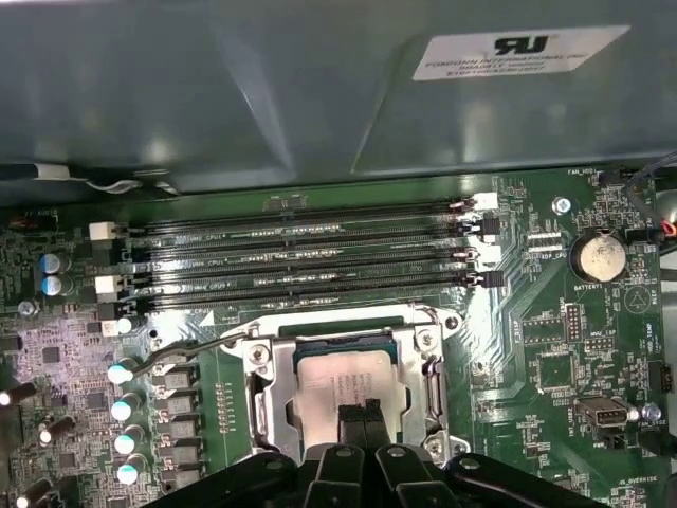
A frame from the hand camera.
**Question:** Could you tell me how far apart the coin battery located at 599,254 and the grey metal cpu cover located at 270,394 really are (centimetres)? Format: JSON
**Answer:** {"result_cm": 14.9}

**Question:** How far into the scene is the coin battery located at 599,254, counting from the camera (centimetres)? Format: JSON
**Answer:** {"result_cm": 17.6}

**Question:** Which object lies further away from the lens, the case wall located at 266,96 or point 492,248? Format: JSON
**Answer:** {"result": "point 492,248"}

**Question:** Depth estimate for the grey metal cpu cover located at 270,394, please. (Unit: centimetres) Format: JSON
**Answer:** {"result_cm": 16.8}

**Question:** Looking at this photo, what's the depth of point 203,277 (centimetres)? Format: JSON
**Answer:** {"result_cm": 17.4}

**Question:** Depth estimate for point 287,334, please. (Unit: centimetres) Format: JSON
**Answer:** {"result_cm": 17.5}

